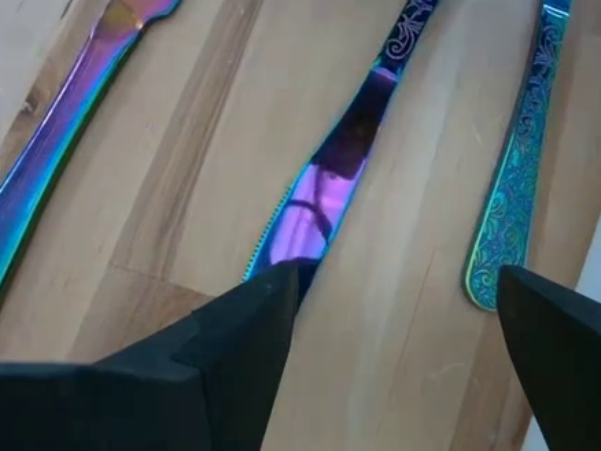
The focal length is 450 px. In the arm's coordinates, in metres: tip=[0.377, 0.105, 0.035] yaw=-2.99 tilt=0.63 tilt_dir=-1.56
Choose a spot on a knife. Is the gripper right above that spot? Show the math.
Knife: pixel (325, 192)
Spot straight below the gripper: (379, 297)
Gap right in the picture ≈ -0.017 m
Gap up in the picture ≈ 0.034 m
Picture right, in the arm's axes = (cos(yaw), sin(yaw)) = (cos(-2.99), sin(-2.99)) = (-0.989, -0.151)
Picture up, in the arm's axes = (-sin(yaw), cos(yaw)) = (0.151, -0.989)
Move = gap right × picture right + gap up × picture up = -0.017 × (-0.989, -0.151) + 0.034 × (0.151, -0.989) = (0.022, -0.031) m
Goal = tip + move = (0.377, 0.105) + (0.022, -0.031) = (0.399, 0.074) m
Distance to move = √(0.022² + (-0.031)²) = 0.038 m
Lined up (within 0.02 m)? 0.038 ≥ 0.02, so no
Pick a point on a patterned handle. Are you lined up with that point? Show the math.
Patterned handle: pixel (517, 176)
Spot straight below the gripper: (379, 297)
Gap right in the picture ≈ 0.049 m
Gap up in the picture ≈ 0.041 m
Picture right, in the arm's axes = (cos(yaw), sin(yaw)) = (cos(-2.99), sin(-2.99)) = (-0.989, -0.151)
Picture up, in the arm's axes = (-sin(yaw), cos(yaw)) = (0.151, -0.989)
Move = gap right × picture right + gap up × picture up = 0.049 × (-0.989, -0.151) + 0.041 × (0.151, -0.989) = (-0.042, -0.048) m
Goal = tip + move = (0.377, 0.105) + (-0.042, -0.048) = (0.335, 0.057) m
Distance to move = √((-0.042)² + (-0.048)²) = 0.064 m
Lined up (within 0.02 m)? 0.064 ≥ 0.02, so no
